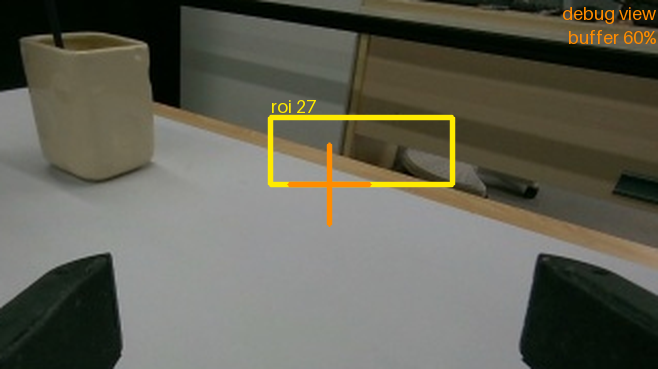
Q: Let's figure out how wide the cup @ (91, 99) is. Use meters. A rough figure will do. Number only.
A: 0.10
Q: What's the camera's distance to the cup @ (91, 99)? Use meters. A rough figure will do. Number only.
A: 0.34
